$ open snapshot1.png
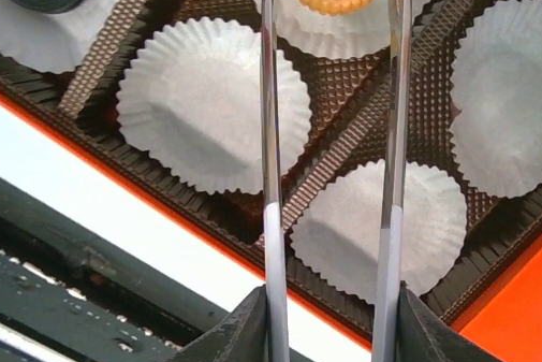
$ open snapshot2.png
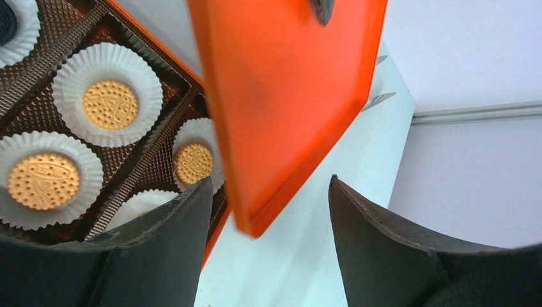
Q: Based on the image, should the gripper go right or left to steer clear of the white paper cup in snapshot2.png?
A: right
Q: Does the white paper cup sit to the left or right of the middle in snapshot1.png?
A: left
